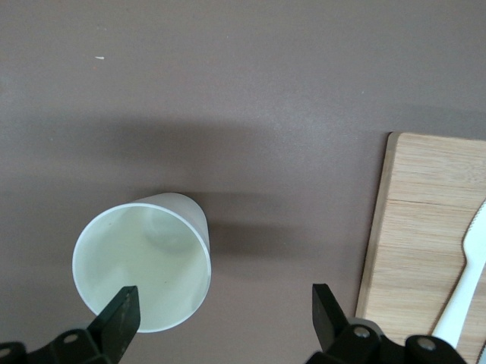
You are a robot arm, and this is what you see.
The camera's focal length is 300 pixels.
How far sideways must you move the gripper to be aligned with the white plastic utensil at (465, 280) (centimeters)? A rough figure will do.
19 cm to the right
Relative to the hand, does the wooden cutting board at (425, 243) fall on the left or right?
right
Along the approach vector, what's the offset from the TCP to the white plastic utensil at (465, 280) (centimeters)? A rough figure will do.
6 cm
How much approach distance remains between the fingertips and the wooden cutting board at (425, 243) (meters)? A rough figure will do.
0.07 m
